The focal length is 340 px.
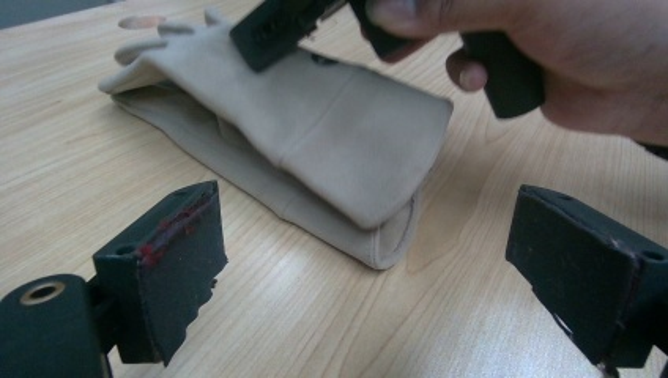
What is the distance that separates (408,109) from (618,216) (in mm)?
139

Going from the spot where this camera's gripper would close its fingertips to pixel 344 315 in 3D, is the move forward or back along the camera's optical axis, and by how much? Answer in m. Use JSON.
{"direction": "forward", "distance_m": 0.032}

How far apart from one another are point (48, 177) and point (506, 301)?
0.26 meters

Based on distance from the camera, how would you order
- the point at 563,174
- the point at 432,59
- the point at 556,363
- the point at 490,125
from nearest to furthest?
the point at 556,363
the point at 563,174
the point at 490,125
the point at 432,59

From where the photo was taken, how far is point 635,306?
62 mm

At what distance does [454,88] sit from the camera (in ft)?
0.97

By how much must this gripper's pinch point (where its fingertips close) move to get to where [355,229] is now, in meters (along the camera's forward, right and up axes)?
(0.056, 0.001, -0.012)

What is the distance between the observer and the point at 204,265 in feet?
0.28

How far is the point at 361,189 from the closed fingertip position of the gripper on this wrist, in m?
0.05

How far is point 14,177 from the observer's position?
19.8 centimetres

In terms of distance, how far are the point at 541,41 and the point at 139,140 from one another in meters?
0.23

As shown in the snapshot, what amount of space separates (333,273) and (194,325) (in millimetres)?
63

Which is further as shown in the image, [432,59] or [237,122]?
[432,59]

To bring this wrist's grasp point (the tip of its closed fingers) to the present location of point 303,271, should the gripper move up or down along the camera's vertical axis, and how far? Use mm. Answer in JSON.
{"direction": "down", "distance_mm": 31}

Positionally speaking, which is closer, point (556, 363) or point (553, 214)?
point (553, 214)

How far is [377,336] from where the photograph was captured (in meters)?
0.14

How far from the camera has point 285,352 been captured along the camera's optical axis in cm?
13.3

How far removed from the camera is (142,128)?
237 millimetres

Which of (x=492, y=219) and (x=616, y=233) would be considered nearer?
(x=616, y=233)

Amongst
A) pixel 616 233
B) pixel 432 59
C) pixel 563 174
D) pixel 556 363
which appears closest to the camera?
pixel 616 233

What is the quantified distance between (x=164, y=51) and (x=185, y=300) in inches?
6.79

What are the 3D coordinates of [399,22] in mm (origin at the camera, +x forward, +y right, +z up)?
(139, 27, 68)

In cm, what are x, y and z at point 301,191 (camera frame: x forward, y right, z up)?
(19.0, -1.8, -0.1)

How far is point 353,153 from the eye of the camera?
0.549ft

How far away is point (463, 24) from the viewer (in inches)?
5.20

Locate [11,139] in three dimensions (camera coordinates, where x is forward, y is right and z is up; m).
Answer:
(0.223, -0.212, 0.033)

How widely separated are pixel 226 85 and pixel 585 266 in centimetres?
17.2
